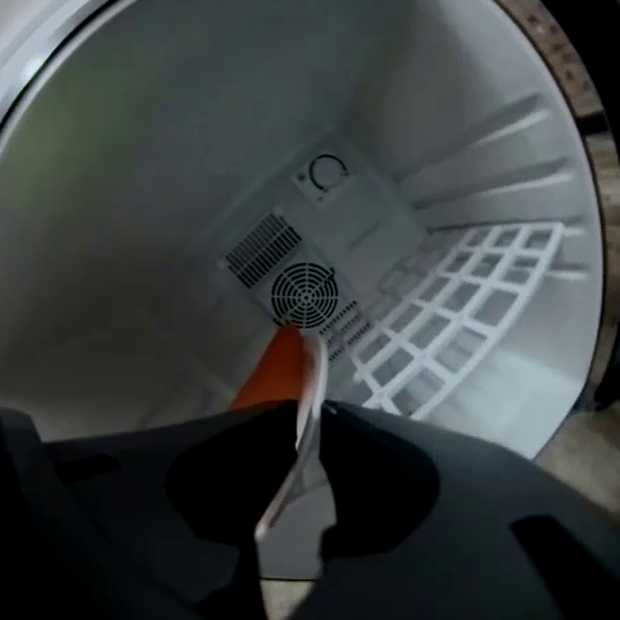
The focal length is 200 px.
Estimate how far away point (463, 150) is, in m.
0.120
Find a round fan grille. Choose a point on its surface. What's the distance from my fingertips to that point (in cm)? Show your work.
Where the fingertips would meet: at (295, 391), depth ≈ 10.7 cm
Round fan grille: at (305, 295), depth ≈ 23.8 cm
Forward = object depth - fingertip depth = 23.8 - 10.7 = 13.1 cm
Right of the fingertips ≈ 0.4 cm
Down from the fingertips ≈ -5.3 cm
Total distance = √(forward² + right² + down²) = √(13.1² + 0.4² + (-5.3)²) = 14.1 cm
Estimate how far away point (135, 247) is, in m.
0.157
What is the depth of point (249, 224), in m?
0.223
